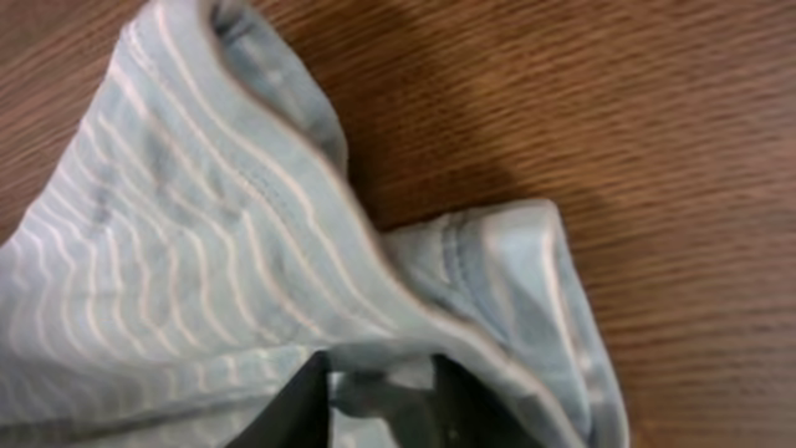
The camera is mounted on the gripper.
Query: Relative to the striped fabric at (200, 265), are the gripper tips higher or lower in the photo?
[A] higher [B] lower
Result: B
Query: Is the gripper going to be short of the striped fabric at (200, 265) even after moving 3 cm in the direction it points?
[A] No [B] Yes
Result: A
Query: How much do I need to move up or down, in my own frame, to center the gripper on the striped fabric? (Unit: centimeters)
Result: 1.8 cm up
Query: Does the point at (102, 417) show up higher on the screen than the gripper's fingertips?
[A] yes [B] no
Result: B
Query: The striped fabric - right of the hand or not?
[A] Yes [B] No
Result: B
